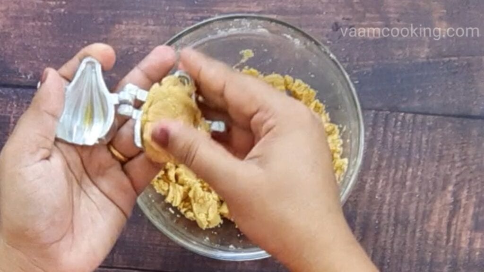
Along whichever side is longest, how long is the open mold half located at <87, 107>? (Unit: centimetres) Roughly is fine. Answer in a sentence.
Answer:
Tip to tip, the open mold half located at <87, 107> measures about 6 cm.
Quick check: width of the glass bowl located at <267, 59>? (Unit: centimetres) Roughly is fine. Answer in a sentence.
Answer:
The span of the glass bowl located at <267, 59> from edge to edge is 20 cm.
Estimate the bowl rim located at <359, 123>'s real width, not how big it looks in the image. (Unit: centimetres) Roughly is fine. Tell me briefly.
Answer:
The bowl rim located at <359, 123> is roughly 19 cm across.
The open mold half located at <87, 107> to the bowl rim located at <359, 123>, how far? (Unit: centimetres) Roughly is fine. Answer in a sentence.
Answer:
Going straight from the open mold half located at <87, 107> to the bowl rim located at <359, 123> covers 22 cm.
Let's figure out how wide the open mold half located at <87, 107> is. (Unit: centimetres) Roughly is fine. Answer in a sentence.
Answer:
The real width of the open mold half located at <87, 107> is roughly 4 cm.
